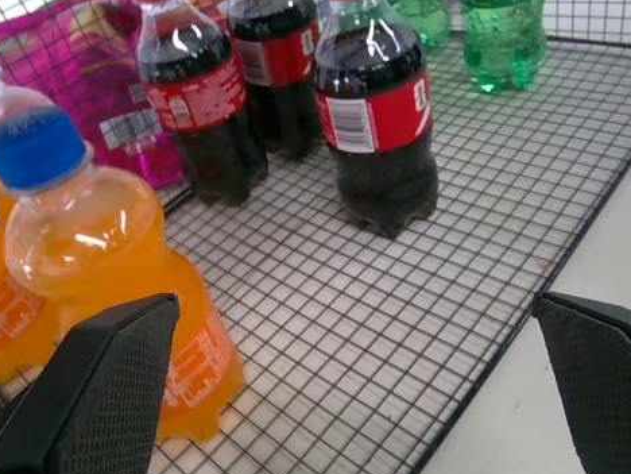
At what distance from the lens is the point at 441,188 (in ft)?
1.17

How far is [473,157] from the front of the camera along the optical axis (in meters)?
0.37

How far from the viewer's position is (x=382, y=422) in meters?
0.24

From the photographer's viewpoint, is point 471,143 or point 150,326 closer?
point 150,326

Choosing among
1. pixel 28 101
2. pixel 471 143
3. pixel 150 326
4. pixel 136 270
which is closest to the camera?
pixel 150 326

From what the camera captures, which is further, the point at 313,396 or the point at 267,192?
the point at 267,192

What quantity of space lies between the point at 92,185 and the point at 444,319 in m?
0.18

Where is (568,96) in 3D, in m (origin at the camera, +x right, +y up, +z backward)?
(0.190, 0.105, -0.404)

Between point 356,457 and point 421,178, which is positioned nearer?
point 356,457

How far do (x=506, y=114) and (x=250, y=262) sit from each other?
0.23 m

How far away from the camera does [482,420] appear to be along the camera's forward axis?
0.23 metres

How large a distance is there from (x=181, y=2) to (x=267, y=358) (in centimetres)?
22.1

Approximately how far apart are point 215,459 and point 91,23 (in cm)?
35.8

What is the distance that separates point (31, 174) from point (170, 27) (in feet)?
0.61

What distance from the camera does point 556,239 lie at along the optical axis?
299 mm

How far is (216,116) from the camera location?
35.2 cm

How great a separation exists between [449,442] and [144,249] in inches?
5.87

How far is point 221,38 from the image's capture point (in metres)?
0.34

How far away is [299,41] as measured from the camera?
36.4cm

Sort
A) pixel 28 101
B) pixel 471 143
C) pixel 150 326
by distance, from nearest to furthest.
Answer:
pixel 150 326 → pixel 28 101 → pixel 471 143

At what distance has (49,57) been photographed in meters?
0.41

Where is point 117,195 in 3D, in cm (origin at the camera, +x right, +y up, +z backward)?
(-7.2, 1.5, -19.2)

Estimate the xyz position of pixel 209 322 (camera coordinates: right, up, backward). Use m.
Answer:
(-0.048, -0.039, -0.238)
